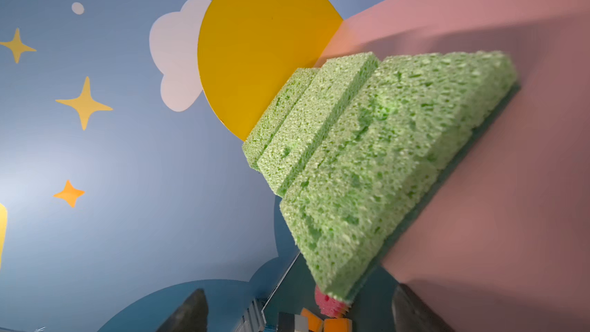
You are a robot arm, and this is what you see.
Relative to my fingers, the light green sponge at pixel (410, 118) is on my right.
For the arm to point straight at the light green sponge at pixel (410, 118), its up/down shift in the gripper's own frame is 5.6 cm up.
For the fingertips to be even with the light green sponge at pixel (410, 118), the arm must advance 4.4 cm.
